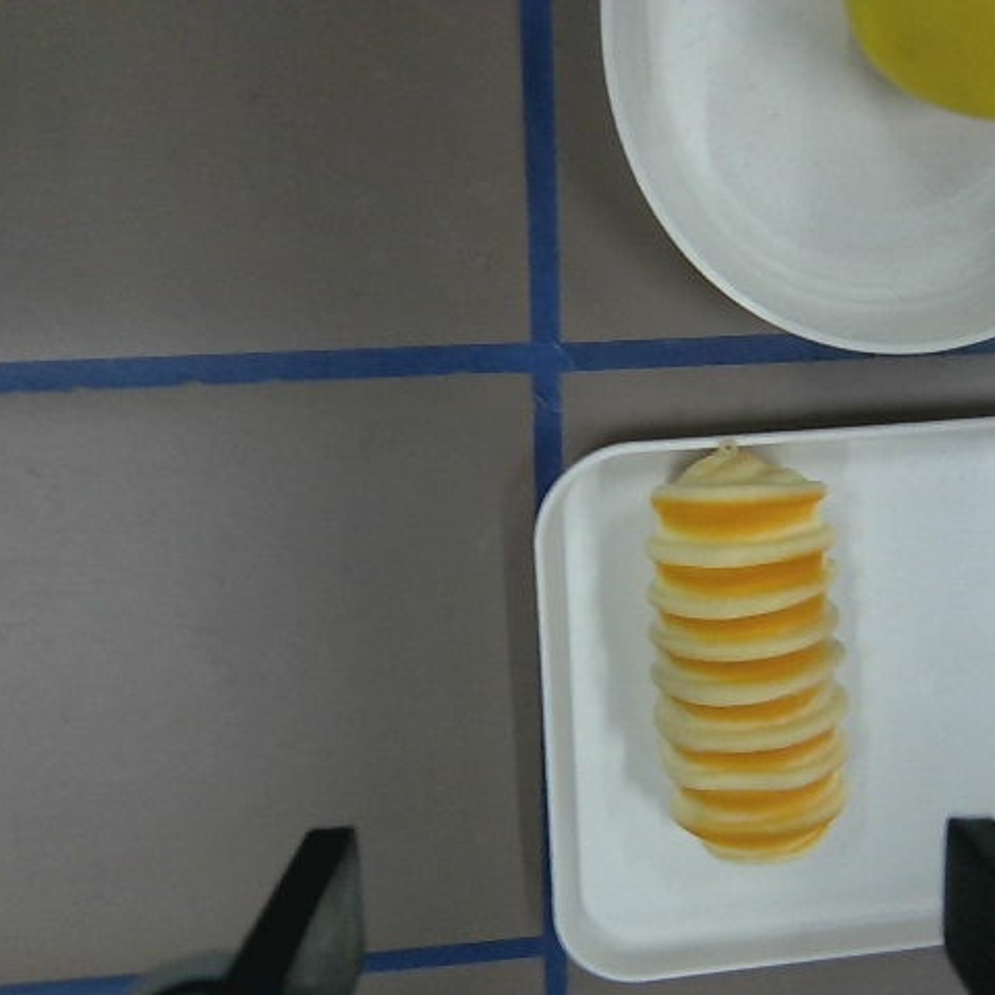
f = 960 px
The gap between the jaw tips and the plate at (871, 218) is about 23.6 cm.
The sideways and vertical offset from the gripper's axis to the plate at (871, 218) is 8.6 cm right and 13.6 cm up.
